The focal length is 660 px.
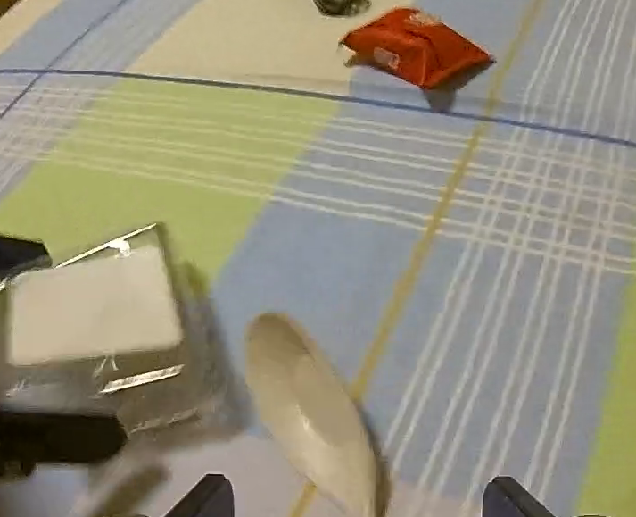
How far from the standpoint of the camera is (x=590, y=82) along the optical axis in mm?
298

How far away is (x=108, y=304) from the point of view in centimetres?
20.1

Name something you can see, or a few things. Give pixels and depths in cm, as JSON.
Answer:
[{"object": "white plastic spoon", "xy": [325, 419], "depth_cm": 19.9}]

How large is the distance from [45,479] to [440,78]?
0.241m

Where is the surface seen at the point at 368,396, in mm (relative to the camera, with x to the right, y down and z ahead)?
(16, 43, 209)

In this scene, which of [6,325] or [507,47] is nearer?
[6,325]

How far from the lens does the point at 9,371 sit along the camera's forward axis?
18.7 cm

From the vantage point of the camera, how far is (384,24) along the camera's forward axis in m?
0.322

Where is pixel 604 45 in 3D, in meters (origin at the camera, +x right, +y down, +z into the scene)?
(0.148, -0.116, 0.317)

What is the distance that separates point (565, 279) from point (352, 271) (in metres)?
0.077

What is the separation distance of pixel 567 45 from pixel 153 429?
272 millimetres

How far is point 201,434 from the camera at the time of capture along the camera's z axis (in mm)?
210

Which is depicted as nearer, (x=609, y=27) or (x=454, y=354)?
(x=454, y=354)

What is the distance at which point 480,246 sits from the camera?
24.3 cm

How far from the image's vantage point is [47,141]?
1.163ft

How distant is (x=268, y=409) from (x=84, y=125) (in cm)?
22.5

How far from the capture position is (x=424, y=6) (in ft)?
1.211

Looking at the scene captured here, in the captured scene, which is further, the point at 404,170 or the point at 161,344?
the point at 404,170
